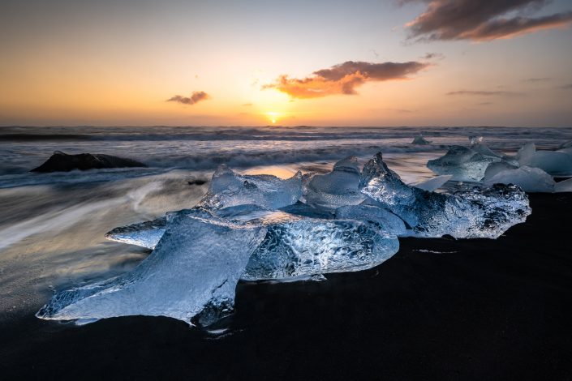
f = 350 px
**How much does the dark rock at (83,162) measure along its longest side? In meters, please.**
Around 1.50 metres long.

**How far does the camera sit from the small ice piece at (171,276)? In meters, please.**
1.21 metres.

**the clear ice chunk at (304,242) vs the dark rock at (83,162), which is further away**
The dark rock is the more distant one.

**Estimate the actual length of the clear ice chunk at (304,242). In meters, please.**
That's around 1.22 metres.

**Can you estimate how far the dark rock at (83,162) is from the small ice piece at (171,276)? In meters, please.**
Approximately 3.97 metres.

